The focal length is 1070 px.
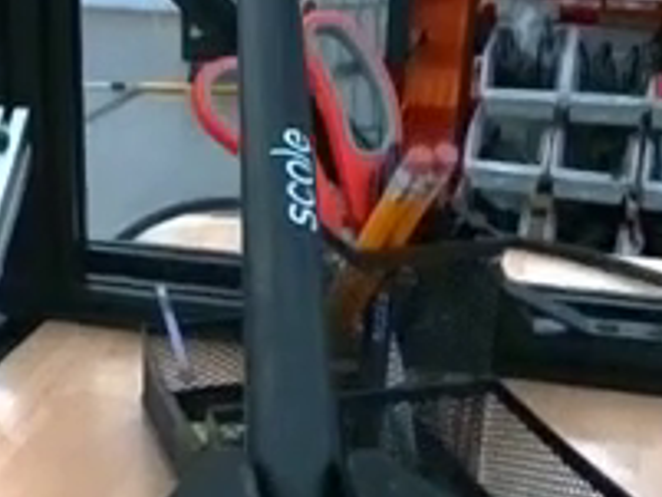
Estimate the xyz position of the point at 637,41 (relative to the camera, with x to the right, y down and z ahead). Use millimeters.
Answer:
(537, -368, 2021)

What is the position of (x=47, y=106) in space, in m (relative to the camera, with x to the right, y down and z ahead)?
(-0.133, -0.066, 0.489)

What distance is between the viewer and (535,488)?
0.347m

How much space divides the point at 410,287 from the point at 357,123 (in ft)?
0.350

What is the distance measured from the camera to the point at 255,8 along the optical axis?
5.88 inches

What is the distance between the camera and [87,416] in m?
0.437

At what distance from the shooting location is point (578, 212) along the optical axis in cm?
208.6

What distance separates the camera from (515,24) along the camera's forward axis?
2.102 metres

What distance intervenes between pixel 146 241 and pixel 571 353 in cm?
25.0

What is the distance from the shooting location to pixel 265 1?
0.491ft

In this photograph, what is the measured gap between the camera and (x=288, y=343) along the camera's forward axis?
0.117 meters

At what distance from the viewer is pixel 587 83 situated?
2.043m

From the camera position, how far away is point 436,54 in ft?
7.420

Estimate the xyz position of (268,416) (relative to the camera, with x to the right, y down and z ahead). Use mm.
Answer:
(-7, 17, 109)
